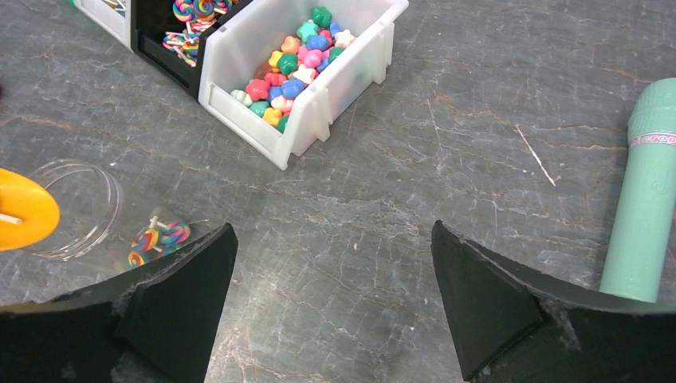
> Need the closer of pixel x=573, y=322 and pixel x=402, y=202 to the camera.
pixel x=573, y=322
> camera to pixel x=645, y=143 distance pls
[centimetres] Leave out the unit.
28.2
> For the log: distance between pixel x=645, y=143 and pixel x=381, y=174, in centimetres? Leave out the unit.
21.9
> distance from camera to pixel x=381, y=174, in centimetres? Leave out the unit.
32.6
